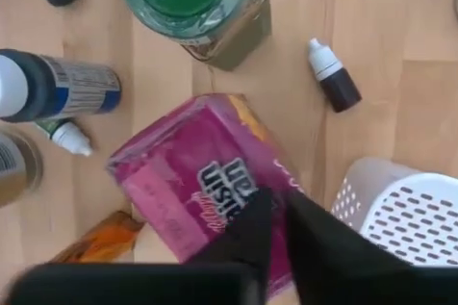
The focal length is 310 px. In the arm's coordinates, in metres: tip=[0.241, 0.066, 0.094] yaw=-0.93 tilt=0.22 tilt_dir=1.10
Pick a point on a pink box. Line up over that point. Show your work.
Pink box: at (200, 195)
Where the gripper would land: (284, 149)
Offset right in the image ≈ -0.026 m
Offset up in the image ≈ 0.006 m (measured parallel to the ground, though from here the point appears below the landing spot)
Image right, in the arm's axes = (cos(yaw), sin(yaw)) = (cos(-0.93), sin(-0.93)) = (0.598, -0.802)
Image up, in the arm's axes = (-sin(yaw), cos(yaw)) = (0.802, 0.598)
Move = offset right * image right + offset up * image up = -0.026 * (0.598, -0.802) + 0.006 * (0.802, 0.598) = (-0.011, 0.024) m
New position = tip + move = (0.241, 0.066) + (-0.011, 0.024) = (0.230, 0.090) m
Distance to move = sqrt((-0.011)^2 + 0.024^2) = 0.026 m
Lined up before moving (within 0.02 m)? 0.026 >= 0.02, so no
